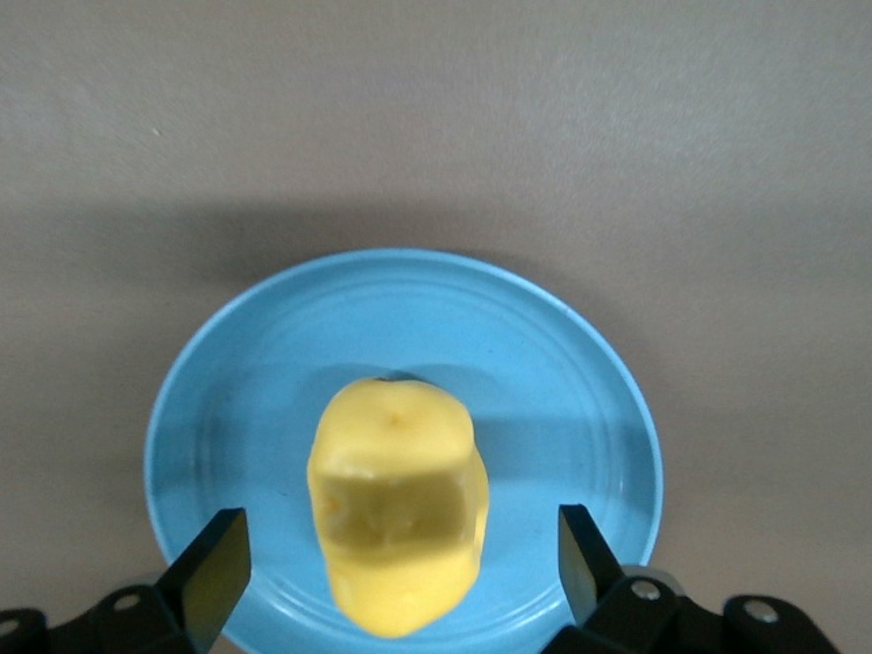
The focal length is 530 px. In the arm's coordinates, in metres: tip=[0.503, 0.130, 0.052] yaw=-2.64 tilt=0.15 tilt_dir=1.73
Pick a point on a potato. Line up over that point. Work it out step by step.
Potato: at (398, 503)
Spot straight below the gripper: (409, 492)
Error right in the picture ≈ -0.004 m
Error up in the picture ≈ -0.003 m
Picture right, in the arm's axes = (cos(yaw), sin(yaw)) = (cos(-2.64), sin(-2.64)) = (-0.877, -0.481)
Picture up, in the arm's axes = (-sin(yaw), cos(yaw)) = (0.481, -0.877)
Move = error right × picture right + error up × picture up = -0.004 × (-0.877, -0.481) + (-0.003) × (0.481, -0.877) = (0.002, 0.005) m
New position = tip + move = (0.503, 0.130) + (0.002, 0.005) = (0.505, 0.135) m
Distance to move = √(0.002² + 0.005²) = 0.005 m
Already lined up (within 0.02 m)? 0.005 < 0.02, so yes
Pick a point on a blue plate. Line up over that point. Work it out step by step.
Blue plate: at (544, 369)
Spot straight below the gripper: (409, 492)
Error right in the picture ≈ 0.051 m
Error up in the picture ≈ 0.030 m
Picture right, in the arm's axes = (cos(yaw), sin(yaw)) = (cos(-2.64), sin(-2.64)) = (-0.877, -0.481)
Picture up, in the arm's axes = (-sin(yaw), cos(yaw)) = (0.481, -0.877)
Move = error right × picture right + error up × picture up = 0.051 × (-0.877, -0.481) + 0.030 × (0.481, -0.877) = (-0.030, -0.051) m
New position = tip + move = (0.503, 0.130) + (-0.030, -0.051) = (0.473, 0.079) m
Distance to move = √((-0.030)² + (-0.051)²) = 0.059 m
Already lined up (within 0.02 m)? 0.059 ≥ 0.02, so no
